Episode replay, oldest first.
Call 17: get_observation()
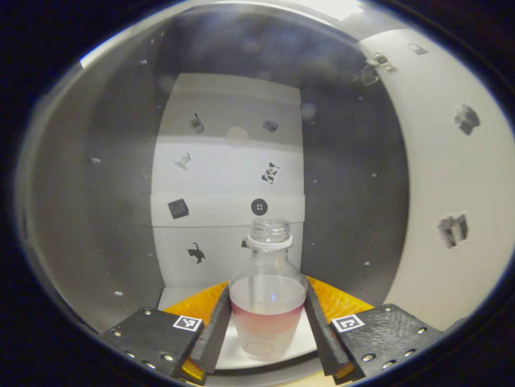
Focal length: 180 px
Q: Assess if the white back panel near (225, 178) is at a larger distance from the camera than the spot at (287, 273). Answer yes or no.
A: Yes
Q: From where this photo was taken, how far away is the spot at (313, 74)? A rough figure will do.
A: About 35 cm
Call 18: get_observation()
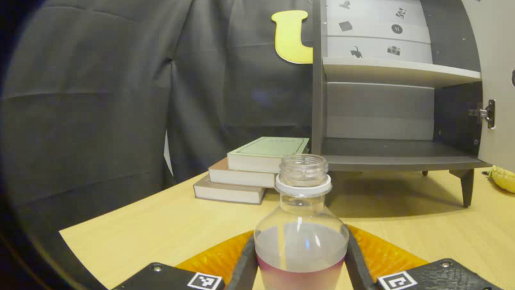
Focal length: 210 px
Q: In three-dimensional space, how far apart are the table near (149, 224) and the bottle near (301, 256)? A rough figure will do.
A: About 40 cm
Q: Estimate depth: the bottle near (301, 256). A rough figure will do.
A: About 10 cm
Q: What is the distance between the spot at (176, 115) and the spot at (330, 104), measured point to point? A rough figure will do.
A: About 75 cm
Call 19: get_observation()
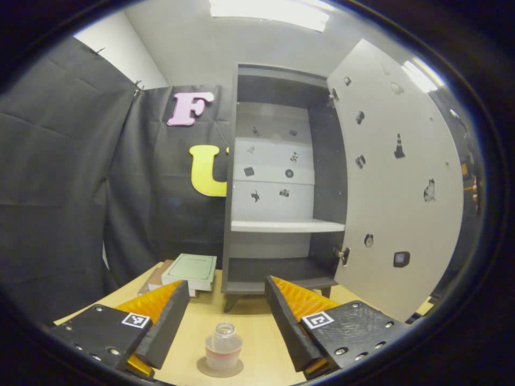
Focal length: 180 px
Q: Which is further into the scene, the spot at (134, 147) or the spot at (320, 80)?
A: The spot at (134, 147)
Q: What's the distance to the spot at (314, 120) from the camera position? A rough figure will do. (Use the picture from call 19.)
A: About 77 cm
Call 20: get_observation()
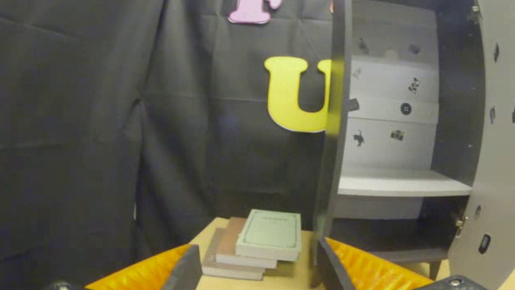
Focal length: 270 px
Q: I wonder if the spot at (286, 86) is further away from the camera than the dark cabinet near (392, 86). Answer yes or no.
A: Yes
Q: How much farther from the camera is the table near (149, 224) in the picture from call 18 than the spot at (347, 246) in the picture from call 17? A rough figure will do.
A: 8 cm
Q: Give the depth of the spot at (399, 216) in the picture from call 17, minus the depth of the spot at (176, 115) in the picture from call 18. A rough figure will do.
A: -79 cm
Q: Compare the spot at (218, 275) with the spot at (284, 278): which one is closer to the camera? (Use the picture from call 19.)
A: The spot at (284, 278)
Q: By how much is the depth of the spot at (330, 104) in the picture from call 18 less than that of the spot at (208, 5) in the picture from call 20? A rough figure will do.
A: 46 cm
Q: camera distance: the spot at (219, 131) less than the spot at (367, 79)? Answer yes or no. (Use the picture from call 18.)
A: No
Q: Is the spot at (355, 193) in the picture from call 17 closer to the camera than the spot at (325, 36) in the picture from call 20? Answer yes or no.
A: Yes
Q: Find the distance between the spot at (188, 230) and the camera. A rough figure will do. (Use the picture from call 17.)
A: About 36 cm
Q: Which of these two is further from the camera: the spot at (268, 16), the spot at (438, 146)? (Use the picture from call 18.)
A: The spot at (268, 16)
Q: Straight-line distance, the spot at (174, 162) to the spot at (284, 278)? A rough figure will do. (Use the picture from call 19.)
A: About 88 cm
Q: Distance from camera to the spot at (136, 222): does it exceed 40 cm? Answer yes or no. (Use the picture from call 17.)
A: No
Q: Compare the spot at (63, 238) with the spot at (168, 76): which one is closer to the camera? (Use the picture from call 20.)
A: The spot at (63, 238)
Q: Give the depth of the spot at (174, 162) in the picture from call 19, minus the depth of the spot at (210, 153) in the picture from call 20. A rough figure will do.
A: -18 cm
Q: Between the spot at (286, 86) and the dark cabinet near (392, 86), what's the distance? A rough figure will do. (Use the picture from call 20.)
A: About 42 cm
